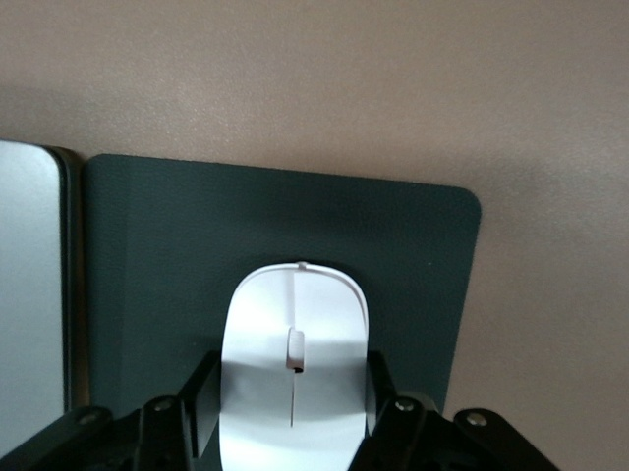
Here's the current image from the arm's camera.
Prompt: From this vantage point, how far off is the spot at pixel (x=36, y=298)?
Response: 6.0 inches.

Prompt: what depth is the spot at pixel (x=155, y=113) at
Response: 5.9 inches.

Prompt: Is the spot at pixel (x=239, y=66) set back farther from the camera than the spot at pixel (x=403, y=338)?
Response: Nope.

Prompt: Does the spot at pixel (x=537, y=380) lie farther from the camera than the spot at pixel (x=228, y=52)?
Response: Yep.

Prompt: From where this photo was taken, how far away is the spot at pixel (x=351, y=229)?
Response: 6.2 inches.

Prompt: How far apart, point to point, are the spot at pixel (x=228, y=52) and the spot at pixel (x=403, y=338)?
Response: 5.4 inches.

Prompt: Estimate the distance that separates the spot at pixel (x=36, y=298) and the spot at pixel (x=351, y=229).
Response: 5.1 inches.

